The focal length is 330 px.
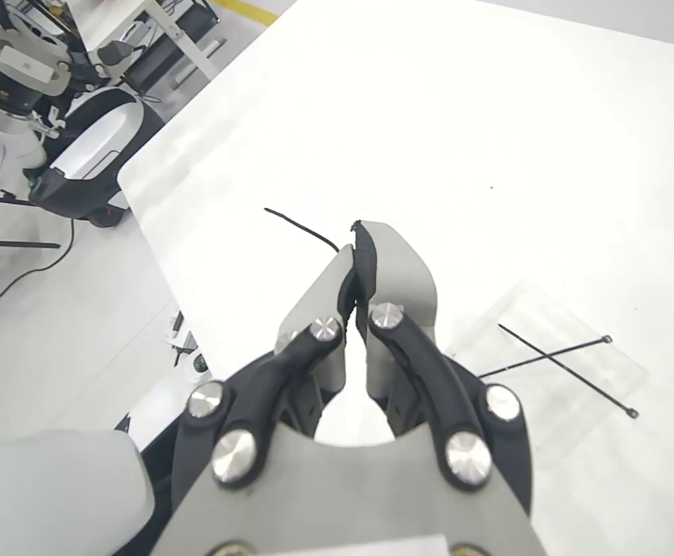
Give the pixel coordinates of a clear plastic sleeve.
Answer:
(546, 321)

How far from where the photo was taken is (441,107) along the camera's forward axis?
1.130 feet

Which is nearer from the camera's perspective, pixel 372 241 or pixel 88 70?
pixel 372 241

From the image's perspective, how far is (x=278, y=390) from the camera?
0.076 meters

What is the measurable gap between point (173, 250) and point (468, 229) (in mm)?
406

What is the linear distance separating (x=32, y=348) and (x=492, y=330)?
2.298m

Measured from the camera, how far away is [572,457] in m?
0.219

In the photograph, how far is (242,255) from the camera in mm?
405

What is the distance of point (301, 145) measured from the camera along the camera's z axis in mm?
422

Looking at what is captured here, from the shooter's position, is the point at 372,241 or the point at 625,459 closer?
the point at 372,241

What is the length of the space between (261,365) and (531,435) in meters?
0.244

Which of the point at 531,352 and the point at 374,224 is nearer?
the point at 374,224

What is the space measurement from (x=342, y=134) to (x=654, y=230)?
34.4 centimetres

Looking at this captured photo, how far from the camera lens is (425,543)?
5.2cm

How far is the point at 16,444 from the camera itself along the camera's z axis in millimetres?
410

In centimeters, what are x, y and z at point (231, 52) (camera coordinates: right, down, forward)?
(-68.8, -149.6, 190.7)

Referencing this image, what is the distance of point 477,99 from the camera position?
12.89 inches

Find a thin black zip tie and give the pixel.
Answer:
(302, 228)

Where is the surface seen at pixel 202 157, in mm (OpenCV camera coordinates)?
(-220, -205, 506)
